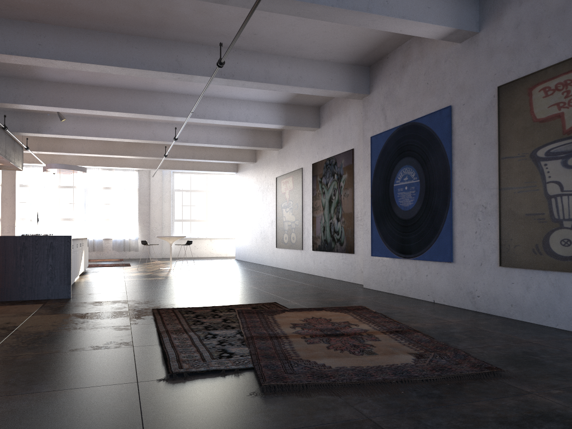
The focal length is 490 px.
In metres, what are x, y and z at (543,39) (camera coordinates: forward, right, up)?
(5.22, 2.49, 1.96)

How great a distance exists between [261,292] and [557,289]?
4.61 meters

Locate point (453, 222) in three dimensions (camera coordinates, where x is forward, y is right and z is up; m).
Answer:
(6.60, 1.96, 0.04)

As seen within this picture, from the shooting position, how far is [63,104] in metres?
9.70

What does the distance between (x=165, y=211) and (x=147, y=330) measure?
17.1 m

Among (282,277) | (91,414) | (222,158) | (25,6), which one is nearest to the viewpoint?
(91,414)

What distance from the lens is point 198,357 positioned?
3.78 m

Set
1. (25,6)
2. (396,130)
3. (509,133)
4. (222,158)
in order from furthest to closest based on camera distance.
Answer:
(222,158), (396,130), (25,6), (509,133)

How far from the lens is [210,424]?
8.17 feet

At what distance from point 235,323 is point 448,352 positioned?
234cm

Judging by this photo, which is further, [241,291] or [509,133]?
[241,291]

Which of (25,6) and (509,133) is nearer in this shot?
(509,133)

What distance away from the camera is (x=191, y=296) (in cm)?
771

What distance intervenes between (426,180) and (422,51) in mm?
1930

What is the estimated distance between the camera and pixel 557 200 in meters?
5.03

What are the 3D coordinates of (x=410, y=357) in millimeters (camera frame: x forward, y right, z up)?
(3711, 775, -990)

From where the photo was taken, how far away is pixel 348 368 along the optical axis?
3425mm

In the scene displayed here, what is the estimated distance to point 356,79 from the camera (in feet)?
28.7

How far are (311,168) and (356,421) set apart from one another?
32.4 ft

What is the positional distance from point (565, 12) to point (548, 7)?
0.25m

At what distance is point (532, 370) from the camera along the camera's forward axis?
11.4ft

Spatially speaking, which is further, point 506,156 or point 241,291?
point 241,291

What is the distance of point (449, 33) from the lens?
20.3 ft
